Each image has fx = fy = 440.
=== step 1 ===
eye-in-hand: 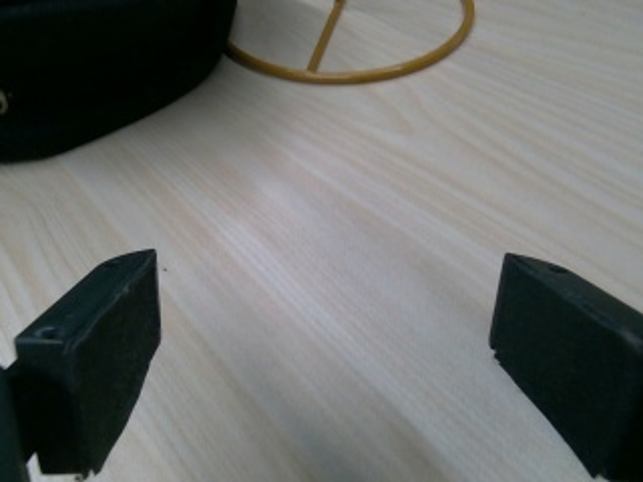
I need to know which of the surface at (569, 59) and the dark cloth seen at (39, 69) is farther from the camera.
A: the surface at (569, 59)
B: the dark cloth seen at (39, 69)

A

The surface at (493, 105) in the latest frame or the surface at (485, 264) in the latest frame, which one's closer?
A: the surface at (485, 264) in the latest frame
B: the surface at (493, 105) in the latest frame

A

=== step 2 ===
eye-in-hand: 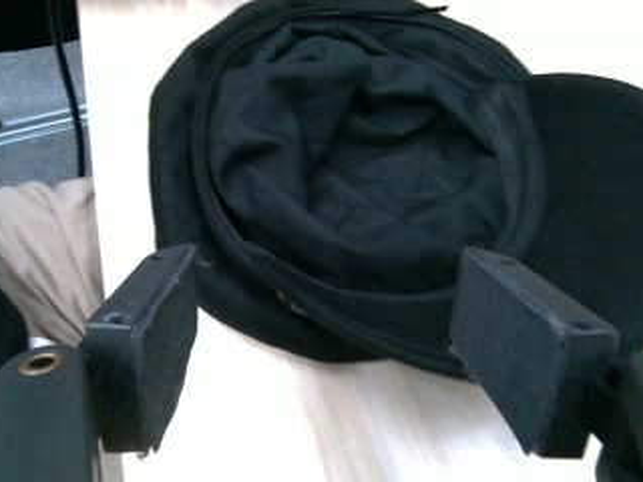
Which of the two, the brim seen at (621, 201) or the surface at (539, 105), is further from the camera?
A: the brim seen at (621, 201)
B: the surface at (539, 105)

B

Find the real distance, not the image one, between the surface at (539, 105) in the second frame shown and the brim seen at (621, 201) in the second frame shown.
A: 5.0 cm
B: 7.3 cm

B

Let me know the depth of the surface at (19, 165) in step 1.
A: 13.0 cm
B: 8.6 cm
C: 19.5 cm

C

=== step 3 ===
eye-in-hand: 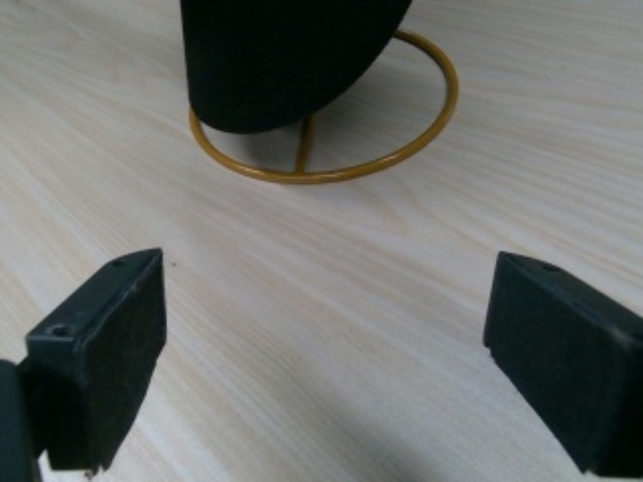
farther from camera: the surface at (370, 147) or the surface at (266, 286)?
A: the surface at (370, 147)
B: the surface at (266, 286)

A

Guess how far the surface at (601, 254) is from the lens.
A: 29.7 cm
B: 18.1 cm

B

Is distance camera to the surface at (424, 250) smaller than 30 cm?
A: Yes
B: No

A

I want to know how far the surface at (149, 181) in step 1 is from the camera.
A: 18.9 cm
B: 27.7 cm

A

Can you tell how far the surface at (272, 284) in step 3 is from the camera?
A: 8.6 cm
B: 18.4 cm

B

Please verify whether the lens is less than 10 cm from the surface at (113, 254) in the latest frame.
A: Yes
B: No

B

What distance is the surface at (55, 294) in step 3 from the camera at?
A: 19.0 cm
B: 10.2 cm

A

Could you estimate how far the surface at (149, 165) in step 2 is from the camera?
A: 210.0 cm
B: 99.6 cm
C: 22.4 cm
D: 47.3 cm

C

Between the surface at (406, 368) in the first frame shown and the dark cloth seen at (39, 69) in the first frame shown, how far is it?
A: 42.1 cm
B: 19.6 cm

B

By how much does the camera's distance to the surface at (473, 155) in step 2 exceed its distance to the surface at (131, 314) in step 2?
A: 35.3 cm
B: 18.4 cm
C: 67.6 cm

B

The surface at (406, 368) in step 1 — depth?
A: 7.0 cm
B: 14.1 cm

B

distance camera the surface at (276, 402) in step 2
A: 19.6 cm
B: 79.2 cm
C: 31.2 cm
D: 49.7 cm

A

